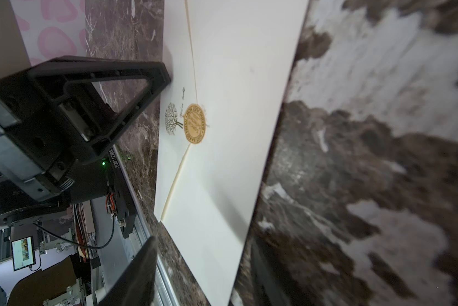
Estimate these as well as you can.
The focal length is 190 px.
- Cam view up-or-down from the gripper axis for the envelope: up
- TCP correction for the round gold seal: 0.007 m left, then 0.046 m up
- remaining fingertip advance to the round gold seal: 0.056 m
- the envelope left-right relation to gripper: right
